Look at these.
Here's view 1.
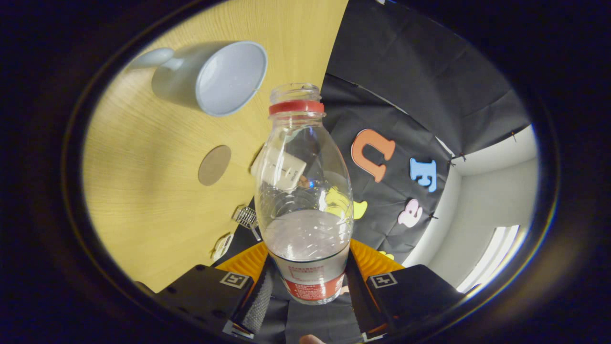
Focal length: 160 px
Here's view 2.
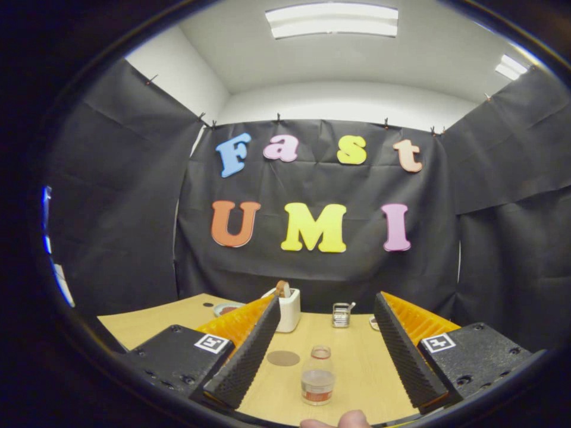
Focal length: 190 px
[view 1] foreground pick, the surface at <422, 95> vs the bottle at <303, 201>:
bottle at <303, 201>
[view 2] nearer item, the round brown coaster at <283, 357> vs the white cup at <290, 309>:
round brown coaster
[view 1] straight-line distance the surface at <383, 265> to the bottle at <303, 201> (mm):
76
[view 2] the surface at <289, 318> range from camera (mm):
606
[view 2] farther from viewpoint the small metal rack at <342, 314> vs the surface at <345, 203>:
surface at <345, 203>
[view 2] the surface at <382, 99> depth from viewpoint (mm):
1647
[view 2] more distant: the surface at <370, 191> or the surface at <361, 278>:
surface at <370, 191>
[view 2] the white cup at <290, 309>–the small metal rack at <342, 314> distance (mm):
220
